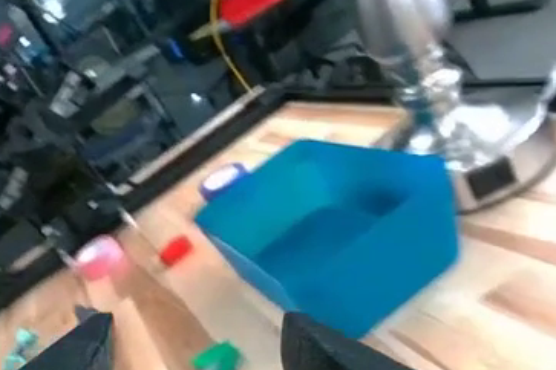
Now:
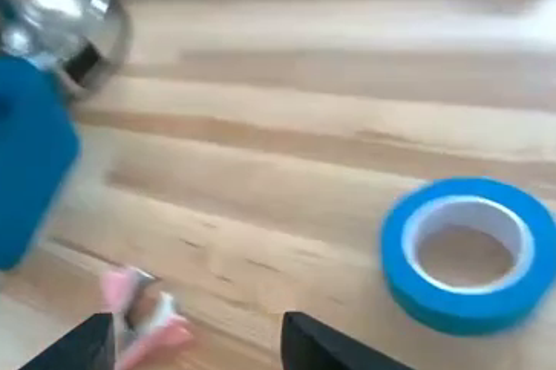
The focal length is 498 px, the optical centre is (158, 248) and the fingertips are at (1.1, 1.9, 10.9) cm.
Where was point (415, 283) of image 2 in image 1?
out of view
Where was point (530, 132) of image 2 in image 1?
out of view
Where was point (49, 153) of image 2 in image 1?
[426, 251]
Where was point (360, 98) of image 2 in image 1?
out of view
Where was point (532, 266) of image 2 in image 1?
out of view
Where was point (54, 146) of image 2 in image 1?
[433, 245]
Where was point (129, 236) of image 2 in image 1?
[495, 363]
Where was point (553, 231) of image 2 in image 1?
out of view
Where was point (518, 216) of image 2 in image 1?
out of view
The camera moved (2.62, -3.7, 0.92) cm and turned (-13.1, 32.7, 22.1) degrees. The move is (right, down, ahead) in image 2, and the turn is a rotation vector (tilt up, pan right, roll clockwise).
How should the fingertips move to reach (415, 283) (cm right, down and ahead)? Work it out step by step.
In image 1: out of view, so can't triangulate
Depth ≈ 20.1 cm
Right of the camera = (x - centre x) × depth / focal length = (415 - 158) × 20.1 / 498 = 10.4 cm
Down from the camera = (y - centre y) × depth / focal length = (283 - 248) × 20.1 / 498 = 1.4 cm
From the fingertips = (right, down, depth) - fingertips = (10.4, 1.4, 20.1) - (1.1, 1.9, 10.9) = (9.3, -0.5, 9.2) cm
Would the fingertips close on that exact spot? no
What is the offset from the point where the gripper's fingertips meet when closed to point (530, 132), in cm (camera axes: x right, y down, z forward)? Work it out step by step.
In image 1: out of view, so can't triangulate
Depth ≈ 22.5 cm
Right of the camera ≈ 17.0 cm
Down from the camera ≈ -5.3 cm
From the fingertips = (right, down, depth) - fingertips = (17.0, -5.3, 22.5) - (1.1, 1.9, 10.9) = (15.9, -7.2, 11.6) cm
Would the fingertips close on that exact spot? no
